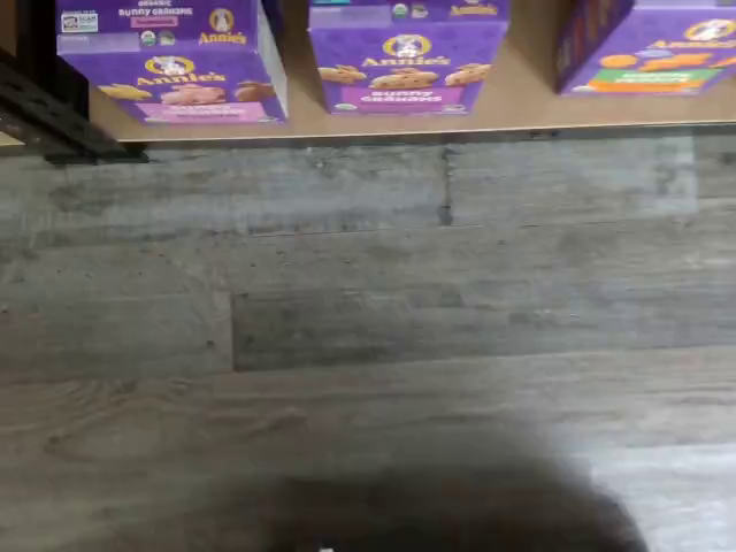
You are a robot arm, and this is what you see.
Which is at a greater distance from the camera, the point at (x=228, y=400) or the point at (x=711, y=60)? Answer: the point at (x=228, y=400)
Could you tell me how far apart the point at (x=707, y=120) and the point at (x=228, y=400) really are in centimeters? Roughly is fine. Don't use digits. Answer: fifty-six centimetres
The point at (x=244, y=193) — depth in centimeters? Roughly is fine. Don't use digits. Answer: seventy-four centimetres
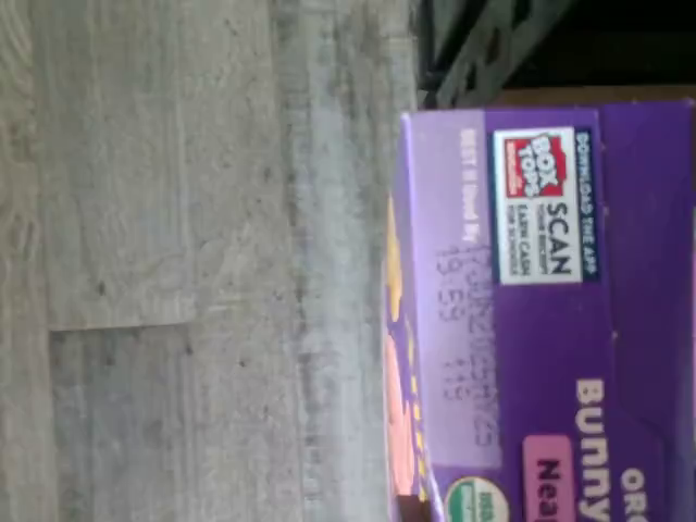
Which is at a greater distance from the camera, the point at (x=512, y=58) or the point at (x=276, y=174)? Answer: the point at (x=276, y=174)
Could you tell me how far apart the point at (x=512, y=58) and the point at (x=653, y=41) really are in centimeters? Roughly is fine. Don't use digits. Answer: nine centimetres
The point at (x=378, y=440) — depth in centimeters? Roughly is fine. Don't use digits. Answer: forty centimetres
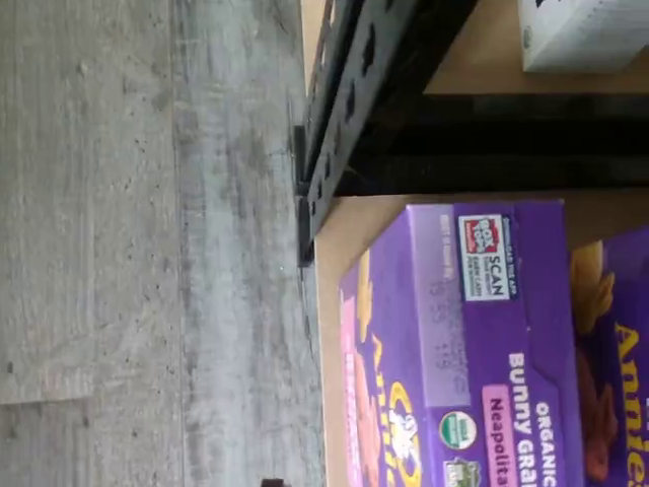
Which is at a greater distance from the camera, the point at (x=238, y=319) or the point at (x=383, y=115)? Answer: the point at (x=238, y=319)
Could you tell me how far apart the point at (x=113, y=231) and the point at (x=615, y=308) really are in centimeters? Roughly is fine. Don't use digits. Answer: thirty-three centimetres
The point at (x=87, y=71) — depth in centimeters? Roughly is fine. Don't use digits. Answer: forty-five centimetres
